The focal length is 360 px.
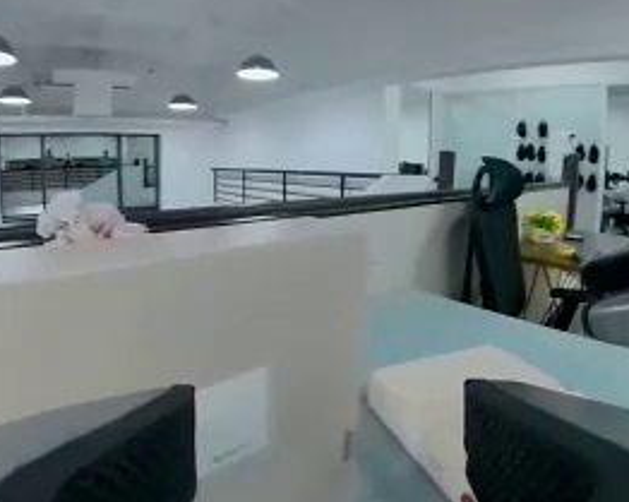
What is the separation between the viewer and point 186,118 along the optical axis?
6.776m

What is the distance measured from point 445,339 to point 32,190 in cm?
773.1

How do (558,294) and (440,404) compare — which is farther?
(558,294)

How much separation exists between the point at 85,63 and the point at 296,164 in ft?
13.365

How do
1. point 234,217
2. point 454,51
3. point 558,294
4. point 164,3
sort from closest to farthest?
point 234,217 → point 558,294 → point 454,51 → point 164,3

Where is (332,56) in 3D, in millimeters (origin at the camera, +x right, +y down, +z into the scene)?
(245, -2753, 4642)

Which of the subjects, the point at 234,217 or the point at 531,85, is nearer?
the point at 234,217

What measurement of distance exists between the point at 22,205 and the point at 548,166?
8.992 meters

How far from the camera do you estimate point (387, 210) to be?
3.171ft

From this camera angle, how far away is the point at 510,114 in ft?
15.355

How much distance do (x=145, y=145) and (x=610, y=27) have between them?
7.421m

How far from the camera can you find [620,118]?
388.7cm

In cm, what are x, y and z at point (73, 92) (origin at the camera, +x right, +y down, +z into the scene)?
(-412.3, -257.3, 510.1)

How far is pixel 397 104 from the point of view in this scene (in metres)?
4.535

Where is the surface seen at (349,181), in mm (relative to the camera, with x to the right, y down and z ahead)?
(509, -1018, 5177)

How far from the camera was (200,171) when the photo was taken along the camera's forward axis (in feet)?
23.598

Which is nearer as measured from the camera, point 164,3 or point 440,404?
point 440,404

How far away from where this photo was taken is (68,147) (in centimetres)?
586.2

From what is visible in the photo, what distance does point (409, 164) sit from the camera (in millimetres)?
5621

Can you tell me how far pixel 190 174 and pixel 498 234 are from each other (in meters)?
6.904

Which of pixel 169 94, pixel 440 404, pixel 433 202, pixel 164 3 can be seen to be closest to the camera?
pixel 440 404

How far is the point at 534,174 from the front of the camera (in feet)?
15.123

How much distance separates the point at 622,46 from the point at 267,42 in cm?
510.3
